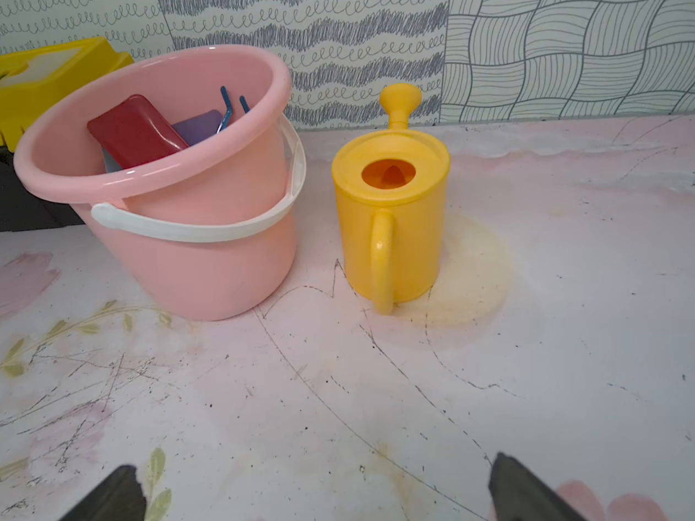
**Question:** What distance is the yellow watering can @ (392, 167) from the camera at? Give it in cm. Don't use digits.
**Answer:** Thirty centimetres

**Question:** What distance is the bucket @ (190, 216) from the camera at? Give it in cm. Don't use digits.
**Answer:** Twenty-six centimetres

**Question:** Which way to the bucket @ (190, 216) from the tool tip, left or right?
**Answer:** Left

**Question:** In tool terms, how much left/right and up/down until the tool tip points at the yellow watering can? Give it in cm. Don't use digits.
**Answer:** Right by six centimetres and up by two centimetres

